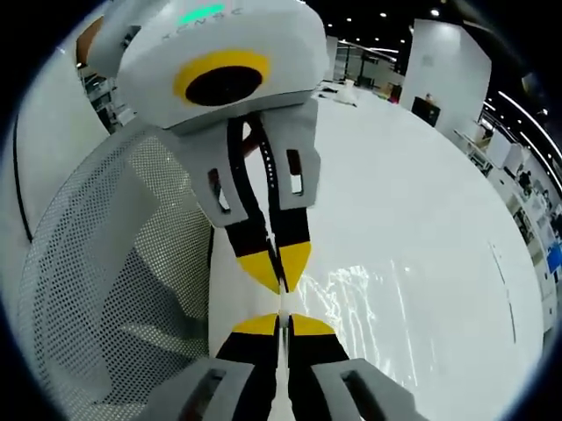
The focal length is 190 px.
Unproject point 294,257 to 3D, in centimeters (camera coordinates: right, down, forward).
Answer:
(0.9, 2.2, 12.2)

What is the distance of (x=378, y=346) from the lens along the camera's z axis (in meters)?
0.143

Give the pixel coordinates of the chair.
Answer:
(105,263)

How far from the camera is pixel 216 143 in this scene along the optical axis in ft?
0.282

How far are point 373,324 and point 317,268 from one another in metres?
0.092

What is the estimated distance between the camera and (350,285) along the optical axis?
7.40 inches

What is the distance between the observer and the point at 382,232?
0.235 m

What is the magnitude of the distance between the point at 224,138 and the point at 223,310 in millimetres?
157

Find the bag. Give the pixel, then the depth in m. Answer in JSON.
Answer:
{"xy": [356, 303], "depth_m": 0.175}

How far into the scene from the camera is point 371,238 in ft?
0.751

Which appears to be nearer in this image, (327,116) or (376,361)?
(376,361)

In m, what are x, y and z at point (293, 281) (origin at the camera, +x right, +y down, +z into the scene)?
(0.009, 0.042, 0.131)

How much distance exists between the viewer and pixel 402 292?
0.590 ft

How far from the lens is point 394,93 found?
2020 mm

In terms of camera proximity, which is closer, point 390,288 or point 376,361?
point 376,361

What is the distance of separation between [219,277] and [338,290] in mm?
130

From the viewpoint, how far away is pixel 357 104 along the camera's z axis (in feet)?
2.321

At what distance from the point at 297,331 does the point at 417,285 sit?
7.78 inches

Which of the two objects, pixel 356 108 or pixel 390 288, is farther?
pixel 356 108

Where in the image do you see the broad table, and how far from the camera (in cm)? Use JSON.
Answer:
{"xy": [421, 202], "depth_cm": 28.6}
